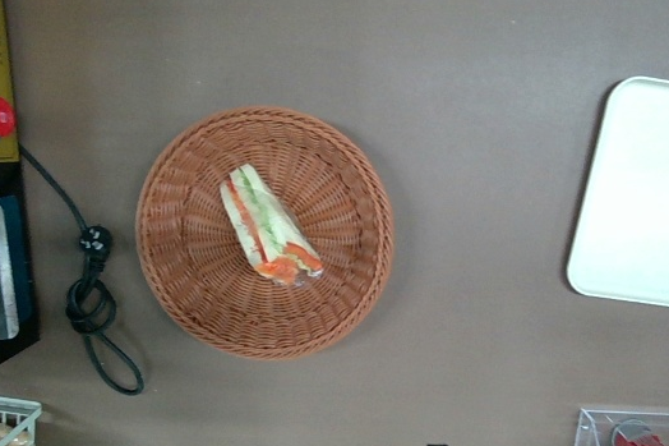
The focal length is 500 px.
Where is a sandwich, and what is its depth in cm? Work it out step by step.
Pixel: (267, 228)
Endpoints: (242, 247), (288, 214)
Apparent size = √((288 - 242)² + (247 - 214)²) = 57 px
True size ≈ 5.9 cm
Distance = focal length · true size / apparent size = 500 · 5.9 / 57 = 51.8 cm
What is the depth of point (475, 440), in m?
0.668
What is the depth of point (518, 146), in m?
0.592
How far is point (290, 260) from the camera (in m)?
0.494
